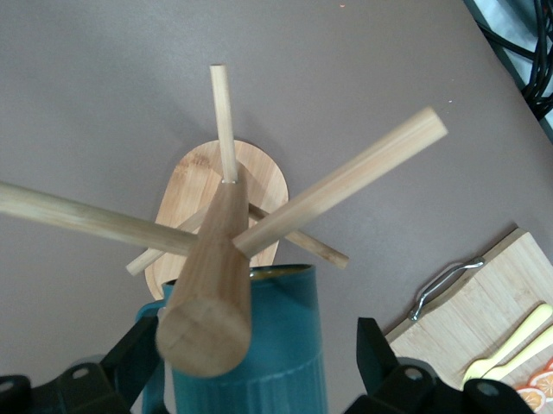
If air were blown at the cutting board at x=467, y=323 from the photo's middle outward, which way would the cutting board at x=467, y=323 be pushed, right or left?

right

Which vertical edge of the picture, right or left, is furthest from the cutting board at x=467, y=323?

left

